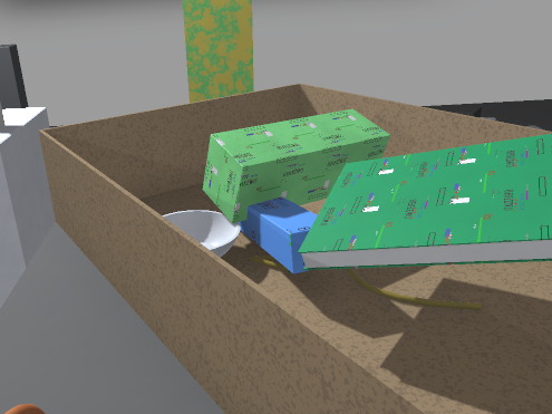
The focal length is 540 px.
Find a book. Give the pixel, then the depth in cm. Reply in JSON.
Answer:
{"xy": [501, 204], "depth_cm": 41.1}

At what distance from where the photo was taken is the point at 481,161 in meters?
0.48

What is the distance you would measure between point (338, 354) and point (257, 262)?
1.037 feet

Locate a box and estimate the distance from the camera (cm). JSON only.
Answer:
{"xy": [287, 160], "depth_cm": 57.1}

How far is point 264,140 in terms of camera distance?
0.59 metres

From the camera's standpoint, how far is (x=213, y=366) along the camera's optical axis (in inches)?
14.45

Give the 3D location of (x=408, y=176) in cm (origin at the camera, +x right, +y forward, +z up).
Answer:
(11.4, 49.3, 2.6)

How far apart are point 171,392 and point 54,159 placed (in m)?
0.33

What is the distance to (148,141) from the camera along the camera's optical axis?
0.71 metres

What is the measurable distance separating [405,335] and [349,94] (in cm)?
40.3

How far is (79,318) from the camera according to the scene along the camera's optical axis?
47.2 centimetres

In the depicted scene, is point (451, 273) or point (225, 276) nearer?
point (225, 276)

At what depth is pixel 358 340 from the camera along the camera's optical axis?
445mm

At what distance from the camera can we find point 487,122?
614mm

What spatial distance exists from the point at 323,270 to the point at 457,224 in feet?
0.57

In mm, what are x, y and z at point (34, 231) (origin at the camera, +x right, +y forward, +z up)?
(-808, 1734, -81)

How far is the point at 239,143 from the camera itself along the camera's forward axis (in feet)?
1.88
